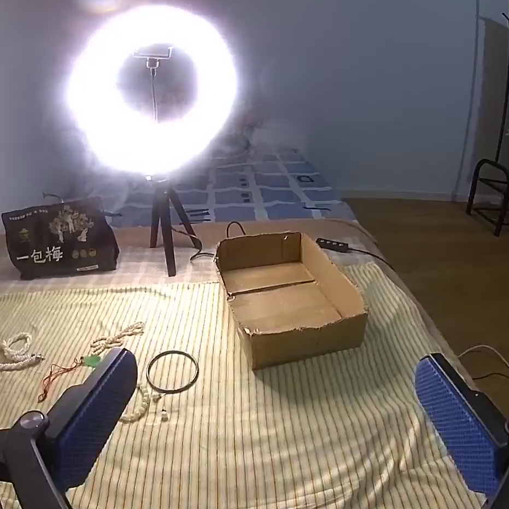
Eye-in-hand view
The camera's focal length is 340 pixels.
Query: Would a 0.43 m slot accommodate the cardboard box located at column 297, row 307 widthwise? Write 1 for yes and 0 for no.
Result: 1
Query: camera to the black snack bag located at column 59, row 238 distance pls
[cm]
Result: 56.7
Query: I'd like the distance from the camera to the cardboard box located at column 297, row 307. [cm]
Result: 52.5
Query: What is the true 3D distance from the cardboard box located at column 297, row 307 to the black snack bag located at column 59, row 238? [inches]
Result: 18.6
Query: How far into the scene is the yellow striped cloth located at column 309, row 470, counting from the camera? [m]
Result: 0.292
